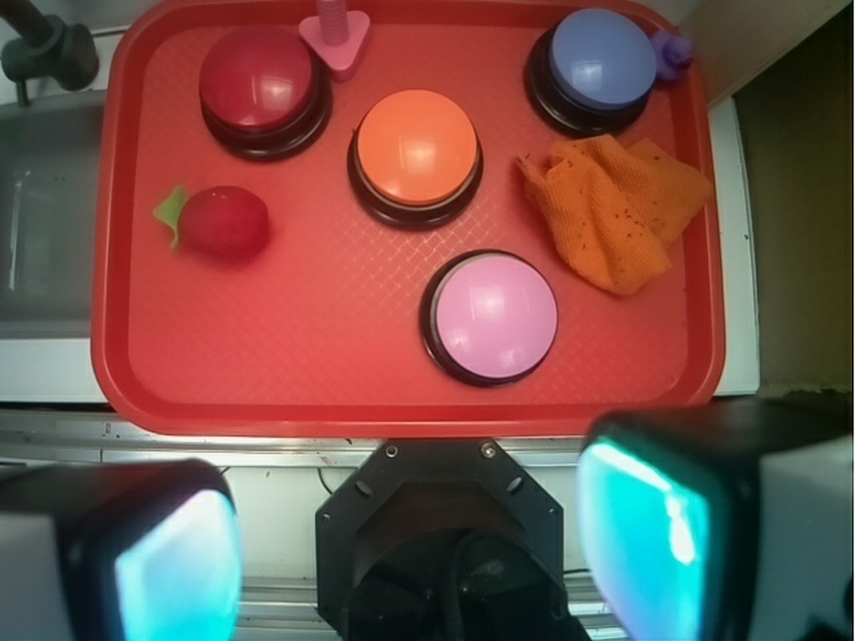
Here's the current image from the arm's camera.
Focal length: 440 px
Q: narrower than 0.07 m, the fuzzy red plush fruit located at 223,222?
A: yes
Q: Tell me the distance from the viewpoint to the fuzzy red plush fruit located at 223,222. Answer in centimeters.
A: roughly 24.4 cm
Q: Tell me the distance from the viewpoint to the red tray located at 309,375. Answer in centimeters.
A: roughly 27.9 cm
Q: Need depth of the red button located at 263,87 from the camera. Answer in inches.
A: roughly 10.1 in
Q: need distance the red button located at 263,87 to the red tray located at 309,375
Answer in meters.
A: roughly 0.177 m
